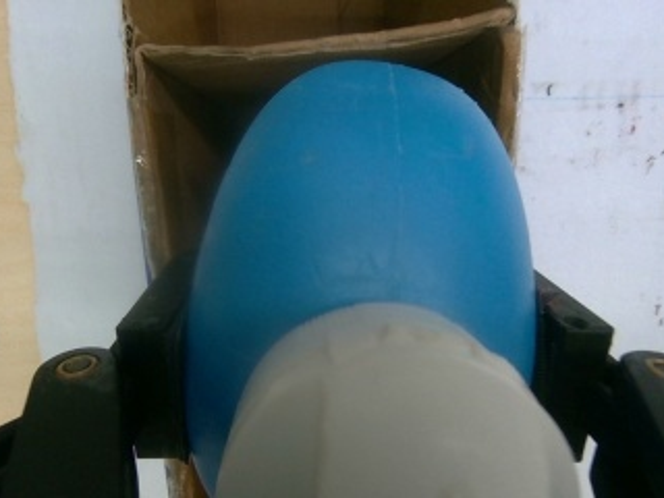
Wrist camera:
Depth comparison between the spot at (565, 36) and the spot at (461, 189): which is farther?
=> the spot at (565, 36)
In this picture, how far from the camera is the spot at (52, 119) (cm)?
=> 27.0 cm
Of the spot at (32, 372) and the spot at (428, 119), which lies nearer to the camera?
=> the spot at (428, 119)
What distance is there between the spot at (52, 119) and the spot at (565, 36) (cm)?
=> 31.9 cm
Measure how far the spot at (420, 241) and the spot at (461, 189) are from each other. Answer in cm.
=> 1.2 cm
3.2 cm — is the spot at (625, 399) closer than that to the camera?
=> no
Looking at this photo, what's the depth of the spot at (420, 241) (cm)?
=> 7.2 cm
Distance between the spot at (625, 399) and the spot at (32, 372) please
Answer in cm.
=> 36.2 cm
